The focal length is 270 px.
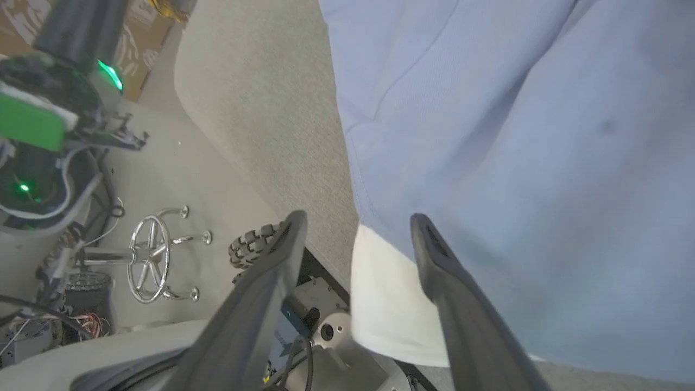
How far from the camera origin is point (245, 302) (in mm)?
64

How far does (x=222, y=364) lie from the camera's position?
0.171 ft

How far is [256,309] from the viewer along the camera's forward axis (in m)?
0.07

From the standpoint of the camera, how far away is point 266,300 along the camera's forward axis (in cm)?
6.8

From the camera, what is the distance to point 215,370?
0.05m

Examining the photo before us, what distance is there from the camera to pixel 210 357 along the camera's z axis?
53 millimetres
